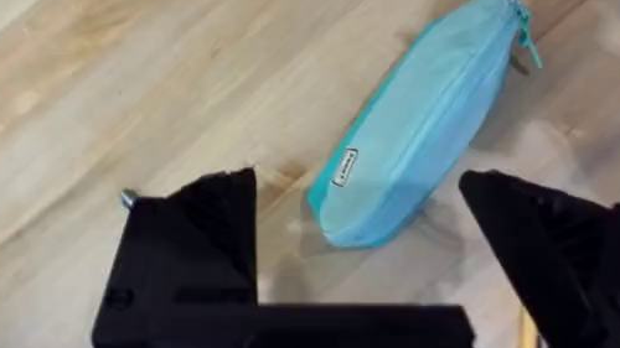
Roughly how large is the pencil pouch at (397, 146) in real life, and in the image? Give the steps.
True size ~ 22.8 cm
Endpoints: (324, 233), (520, 3)
Size in pixels = sqrt((520 - 324)**2 + (233 - 3)**2) = 302 px
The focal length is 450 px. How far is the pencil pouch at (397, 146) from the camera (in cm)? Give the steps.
Depth = focal length * true size / size in pixels = 450 * 22.8 / 302 = 34.0 cm
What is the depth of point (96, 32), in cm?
46.0
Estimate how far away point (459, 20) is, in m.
0.358
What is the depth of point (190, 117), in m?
0.433
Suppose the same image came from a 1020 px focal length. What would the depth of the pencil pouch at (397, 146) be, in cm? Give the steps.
Depth = focal length * true size / size in pixels = 1020 * 22.8 / 302 = 77.0 cm
